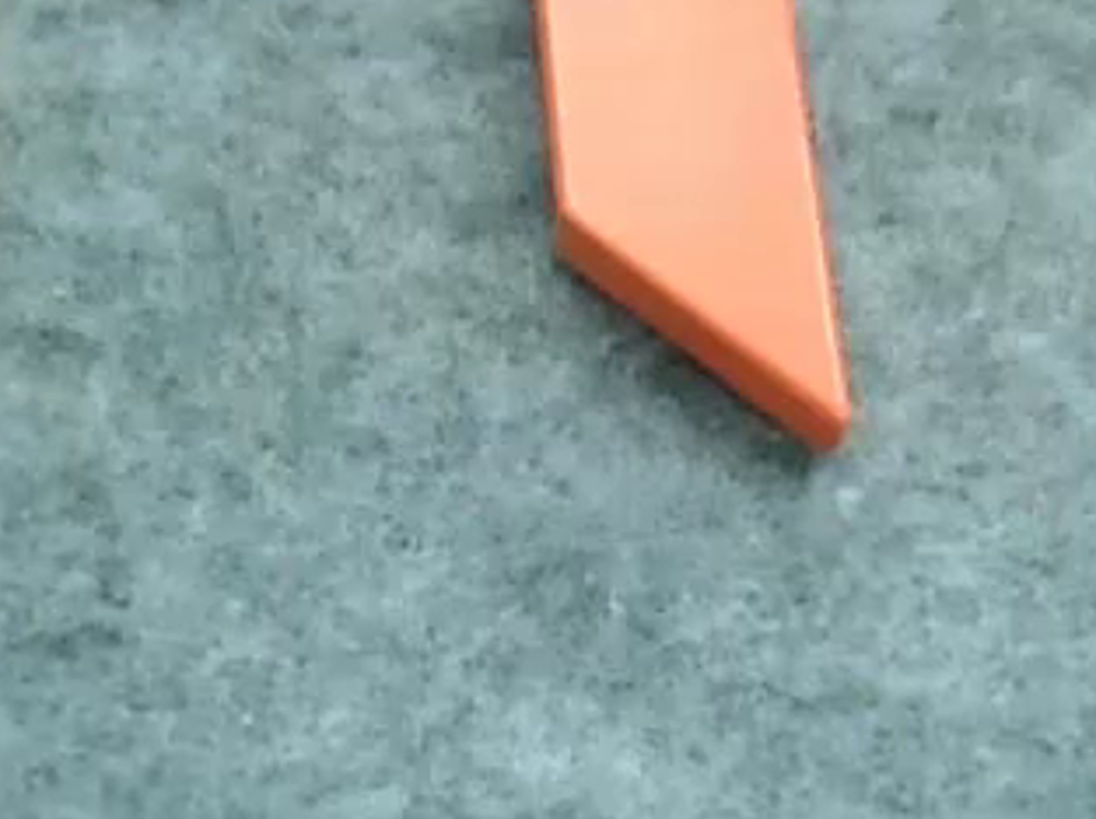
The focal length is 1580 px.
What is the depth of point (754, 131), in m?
0.155
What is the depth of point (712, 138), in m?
0.154
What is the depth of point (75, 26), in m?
0.169
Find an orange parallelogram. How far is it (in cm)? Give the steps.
Location: (684, 113)
Edges: (546, 144), (810, 107)
Span in the image = sqrt((810 - 546)**2 + (144 - 107)**2) = 267 px
Physical span ~ 2.6 cm
Depth = focal length * physical span / span in the image = 1580 * 2.6 / 267 = 15.4 cm
